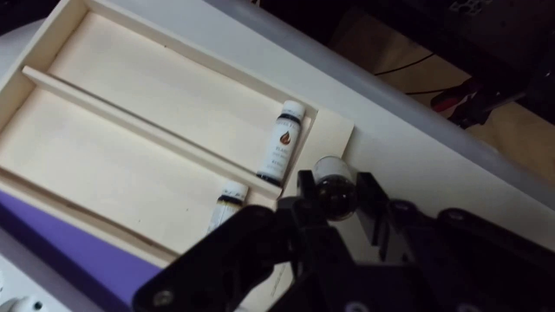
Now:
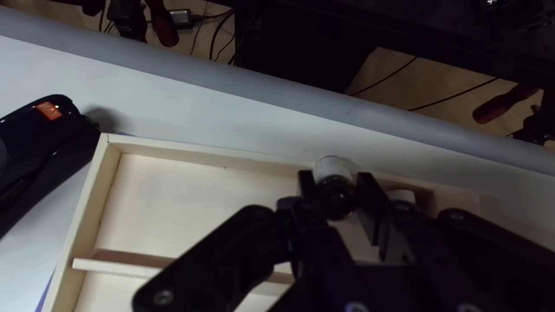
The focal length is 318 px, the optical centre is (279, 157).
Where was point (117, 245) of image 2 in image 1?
[66, 76]
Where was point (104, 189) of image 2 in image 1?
[64, 31]
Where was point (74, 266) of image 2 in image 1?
[24, 71]
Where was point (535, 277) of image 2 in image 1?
on the gripper
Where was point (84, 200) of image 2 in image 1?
[44, 29]
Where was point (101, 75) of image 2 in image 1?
out of view
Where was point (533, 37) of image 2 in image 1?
[463, 19]
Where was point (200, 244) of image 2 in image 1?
on the gripper
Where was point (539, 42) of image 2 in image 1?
[467, 24]
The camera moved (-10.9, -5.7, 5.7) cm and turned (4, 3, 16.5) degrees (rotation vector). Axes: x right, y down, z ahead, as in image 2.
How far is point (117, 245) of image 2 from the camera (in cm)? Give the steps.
Match in image 1: (66, 76)
Lens distortion: small
Corrected for the turn = (66, 76) rotated by (-4, -3, -16.5) degrees = (31, 164)
Shift in x = 31 - 117 = -86 px
Pixels from centre = 31 - 279 = -248 px
Depth = (focal length * move right - pixels from centre * move ahead) / shift = (318 * (-10.9) - (-248) * 5.7) / (-86) = (-3466.2 - (-1413.6)) / (-86) = -2052.6 / (-86) = 23.9 cm
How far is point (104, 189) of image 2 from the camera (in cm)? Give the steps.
Match in image 1: (64, 31)
Lens distortion: small
Corrected for the turn = (64, 31) rotated by (-4, -3, -16.5) degrees = (18, 121)
Shift in x = 18 - 104 = -86 px
Pixels from centre = 18 - 279 = -261 px
Depth = (focal length * move right - pixels from centre * move ahead) / shift = (318 * (-10.9) - (-261) * 5.7) / (-86) = (-3466.2 - (-1487.7)) / (-86) = -1978.5 / (-86) = 23.0 cm
